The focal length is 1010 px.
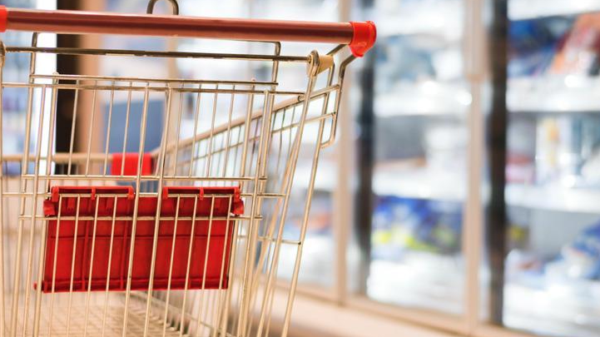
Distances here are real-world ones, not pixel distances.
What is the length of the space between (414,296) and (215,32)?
240 cm

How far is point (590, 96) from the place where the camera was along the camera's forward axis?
2992mm

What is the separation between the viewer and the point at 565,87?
3.13 m

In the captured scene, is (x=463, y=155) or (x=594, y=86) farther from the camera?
(x=463, y=155)

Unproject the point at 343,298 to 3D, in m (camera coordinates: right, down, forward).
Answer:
(0.17, 0.50, 3.87)

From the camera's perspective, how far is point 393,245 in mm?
4085

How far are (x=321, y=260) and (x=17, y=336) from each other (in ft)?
8.29

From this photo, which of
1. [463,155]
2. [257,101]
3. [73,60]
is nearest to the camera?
[463,155]

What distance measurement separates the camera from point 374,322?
3.51m

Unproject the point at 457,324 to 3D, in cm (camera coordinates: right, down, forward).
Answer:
(51, 51, 329)

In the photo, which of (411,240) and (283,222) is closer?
(283,222)

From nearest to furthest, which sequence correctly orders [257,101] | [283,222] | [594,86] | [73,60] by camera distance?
1. [283,222]
2. [594,86]
3. [257,101]
4. [73,60]

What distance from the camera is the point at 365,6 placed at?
3983mm

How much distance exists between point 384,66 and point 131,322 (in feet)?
7.11

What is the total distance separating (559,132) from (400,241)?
0.96 metres

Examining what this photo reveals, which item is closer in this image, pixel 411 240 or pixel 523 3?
pixel 523 3

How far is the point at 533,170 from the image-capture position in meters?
3.33

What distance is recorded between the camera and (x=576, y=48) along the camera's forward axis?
10.7ft

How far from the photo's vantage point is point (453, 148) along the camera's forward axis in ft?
12.7

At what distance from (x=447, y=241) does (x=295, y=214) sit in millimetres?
1062

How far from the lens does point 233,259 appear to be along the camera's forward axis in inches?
69.1

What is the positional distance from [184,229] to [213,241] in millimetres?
62

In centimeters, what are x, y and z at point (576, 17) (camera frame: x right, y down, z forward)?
(91, -50, 334)
